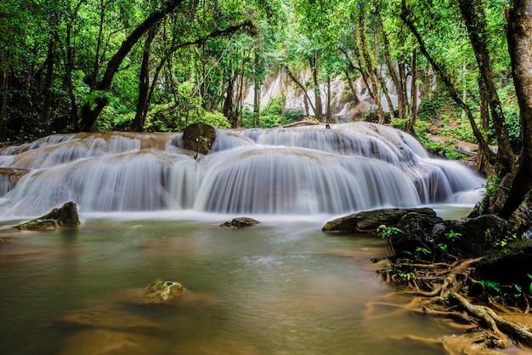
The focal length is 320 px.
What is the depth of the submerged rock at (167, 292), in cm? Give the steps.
Edges: (145, 291), (184, 291)
Real size ≈ 32.1 cm
Size in pixels = 184 − 145 = 39 px
Depth = focal length × real size / size in pixels = 320 × 32.1 / 39 = 263.4 cm
